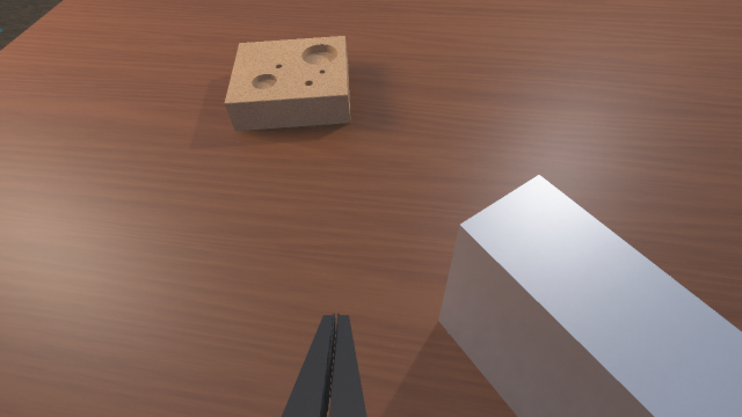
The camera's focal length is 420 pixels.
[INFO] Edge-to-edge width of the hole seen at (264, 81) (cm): 2.3
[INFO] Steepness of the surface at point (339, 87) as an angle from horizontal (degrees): 0
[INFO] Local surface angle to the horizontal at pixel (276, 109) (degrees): 90
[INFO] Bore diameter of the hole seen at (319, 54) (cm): 3.5
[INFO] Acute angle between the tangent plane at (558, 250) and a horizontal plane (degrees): 0
